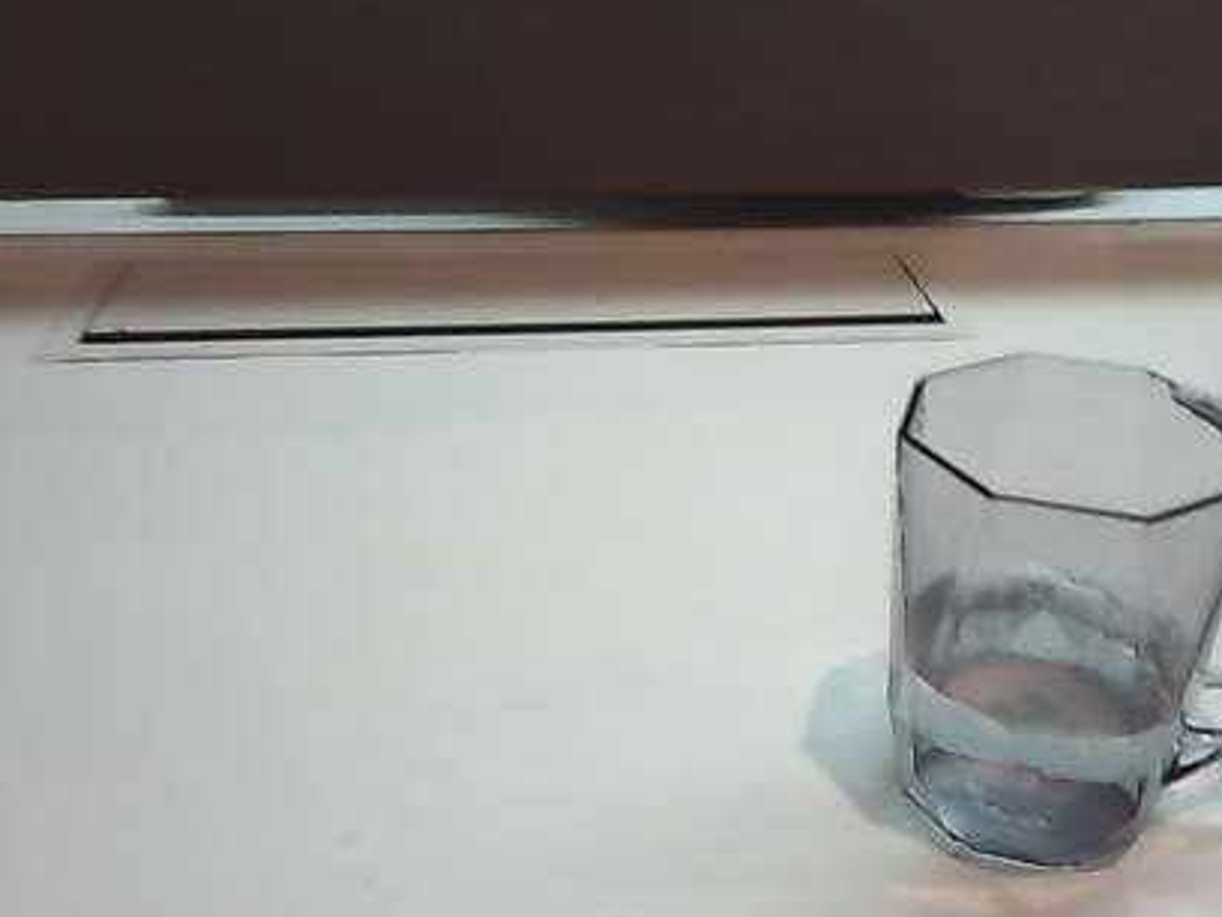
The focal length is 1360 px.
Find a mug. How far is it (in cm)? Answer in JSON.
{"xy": [1121, 537], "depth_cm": 27.4}
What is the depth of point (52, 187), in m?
0.662
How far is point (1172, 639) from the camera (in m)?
0.294
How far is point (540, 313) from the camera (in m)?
0.633
